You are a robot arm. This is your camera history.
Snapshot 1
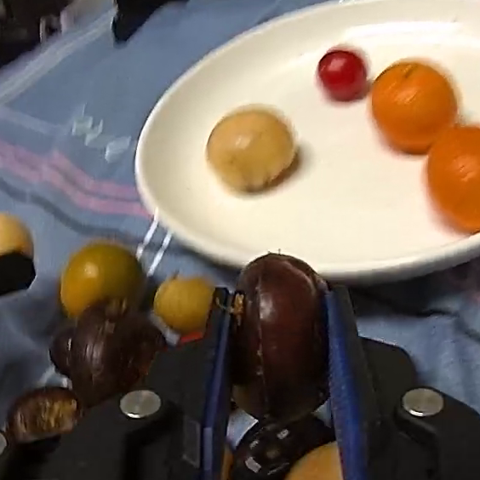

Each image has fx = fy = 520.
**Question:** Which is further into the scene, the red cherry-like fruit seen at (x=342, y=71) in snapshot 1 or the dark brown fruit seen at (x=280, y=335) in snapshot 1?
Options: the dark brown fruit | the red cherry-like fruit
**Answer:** the red cherry-like fruit

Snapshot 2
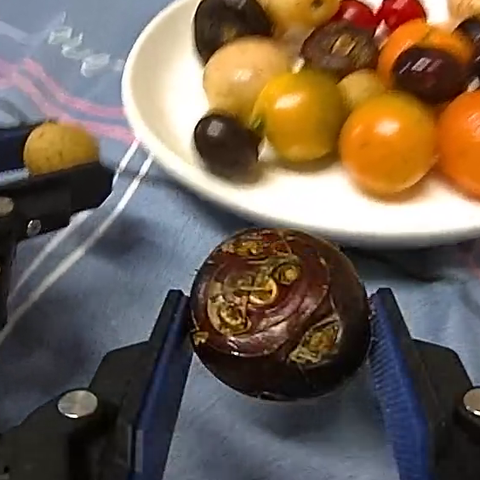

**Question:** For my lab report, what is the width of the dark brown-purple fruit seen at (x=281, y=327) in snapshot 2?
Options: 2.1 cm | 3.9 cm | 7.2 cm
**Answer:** 3.9 cm

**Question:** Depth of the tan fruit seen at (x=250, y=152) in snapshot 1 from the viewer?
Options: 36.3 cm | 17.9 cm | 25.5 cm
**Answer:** 25.5 cm

